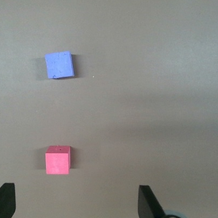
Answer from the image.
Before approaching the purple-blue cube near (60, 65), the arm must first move 0.063 m to the left and 0.157 m up.
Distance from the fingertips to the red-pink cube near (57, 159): 0.397 m.
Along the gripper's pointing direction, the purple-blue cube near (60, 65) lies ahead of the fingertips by 0.354 m.
